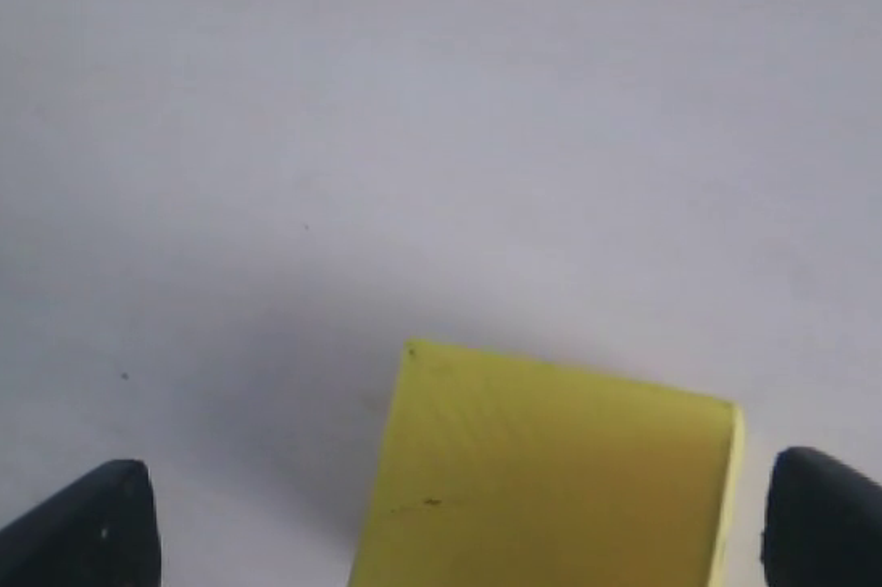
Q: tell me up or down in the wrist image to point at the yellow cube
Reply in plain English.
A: In the camera picture, the vertical way to aim at the yellow cube is down.
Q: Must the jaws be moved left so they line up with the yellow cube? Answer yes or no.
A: no
